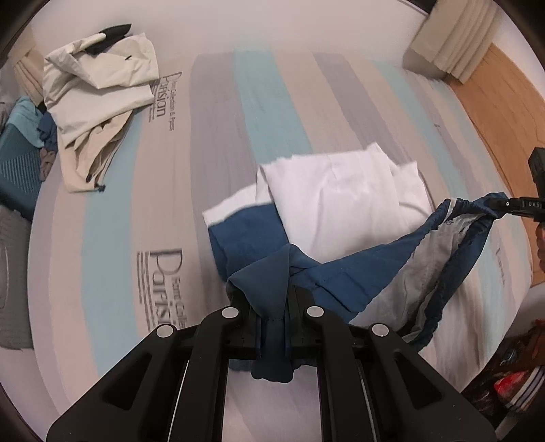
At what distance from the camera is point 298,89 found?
541 mm

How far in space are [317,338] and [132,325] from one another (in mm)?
372

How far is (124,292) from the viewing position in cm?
30.8

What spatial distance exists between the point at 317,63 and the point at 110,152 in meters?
0.753

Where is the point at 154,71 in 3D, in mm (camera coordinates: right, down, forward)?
(-359, -475, 442)

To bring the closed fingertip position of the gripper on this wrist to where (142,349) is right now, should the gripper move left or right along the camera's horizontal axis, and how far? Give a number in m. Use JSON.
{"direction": "left", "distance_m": 0.046}

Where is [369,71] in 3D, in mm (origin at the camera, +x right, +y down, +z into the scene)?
(410, -638, 622)

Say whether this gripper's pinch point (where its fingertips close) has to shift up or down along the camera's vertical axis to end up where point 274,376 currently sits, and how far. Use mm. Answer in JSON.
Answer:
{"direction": "down", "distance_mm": 46}

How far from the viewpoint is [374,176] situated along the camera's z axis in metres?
0.375

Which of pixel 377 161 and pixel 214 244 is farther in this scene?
pixel 377 161

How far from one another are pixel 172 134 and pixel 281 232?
0.381 metres

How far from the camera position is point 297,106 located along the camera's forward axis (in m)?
0.516

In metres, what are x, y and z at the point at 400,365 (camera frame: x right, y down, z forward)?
(0.047, 0.051, 0.051)

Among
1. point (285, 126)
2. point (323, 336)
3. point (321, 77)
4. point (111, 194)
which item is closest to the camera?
point (323, 336)

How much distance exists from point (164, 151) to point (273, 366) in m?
0.495

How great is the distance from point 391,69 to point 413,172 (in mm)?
743

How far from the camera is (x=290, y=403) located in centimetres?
25.8

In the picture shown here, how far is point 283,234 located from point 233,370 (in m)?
0.241

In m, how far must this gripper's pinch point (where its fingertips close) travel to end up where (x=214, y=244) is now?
0.181

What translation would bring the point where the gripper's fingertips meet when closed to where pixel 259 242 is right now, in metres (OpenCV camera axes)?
(-0.016, -0.008, 0.179)

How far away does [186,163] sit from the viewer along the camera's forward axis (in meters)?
0.425

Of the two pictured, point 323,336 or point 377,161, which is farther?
point 377,161

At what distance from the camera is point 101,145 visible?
1.221ft

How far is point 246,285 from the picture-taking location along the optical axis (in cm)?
9.5

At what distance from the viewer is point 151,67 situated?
431 mm

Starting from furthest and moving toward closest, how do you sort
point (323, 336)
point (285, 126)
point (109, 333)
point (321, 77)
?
point (321, 77) > point (285, 126) > point (109, 333) > point (323, 336)

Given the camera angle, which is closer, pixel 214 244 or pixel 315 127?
pixel 214 244
